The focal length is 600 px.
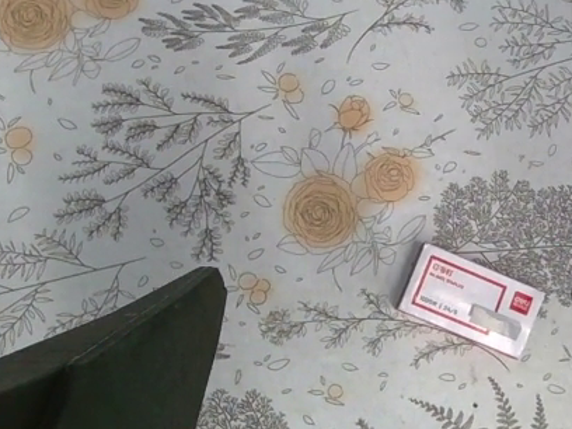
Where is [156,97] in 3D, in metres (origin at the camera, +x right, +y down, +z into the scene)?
(-0.066, -0.062, 0.334)

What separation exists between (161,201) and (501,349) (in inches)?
7.47

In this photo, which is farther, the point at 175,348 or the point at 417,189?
the point at 417,189

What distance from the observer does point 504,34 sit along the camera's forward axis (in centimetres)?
32.2

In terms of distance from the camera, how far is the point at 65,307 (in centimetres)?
32.8

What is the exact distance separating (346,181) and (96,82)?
0.140 m

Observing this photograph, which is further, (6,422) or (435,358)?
(435,358)

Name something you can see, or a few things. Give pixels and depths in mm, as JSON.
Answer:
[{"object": "closed red-and-white staple box", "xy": [471, 302], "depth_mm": 295}]

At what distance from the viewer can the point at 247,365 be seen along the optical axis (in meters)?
0.318

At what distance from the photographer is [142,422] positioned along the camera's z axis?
11.0 centimetres

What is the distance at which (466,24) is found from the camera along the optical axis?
0.325 metres

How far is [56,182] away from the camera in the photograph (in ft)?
1.095

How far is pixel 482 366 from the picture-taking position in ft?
1.008

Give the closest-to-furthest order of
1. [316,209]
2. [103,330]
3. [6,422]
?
[6,422], [103,330], [316,209]

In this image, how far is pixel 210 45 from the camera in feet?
1.097

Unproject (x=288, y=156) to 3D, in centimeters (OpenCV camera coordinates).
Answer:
(0.3, -3.1, 32.6)

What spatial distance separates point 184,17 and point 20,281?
15.8 cm

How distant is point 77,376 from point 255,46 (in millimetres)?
267
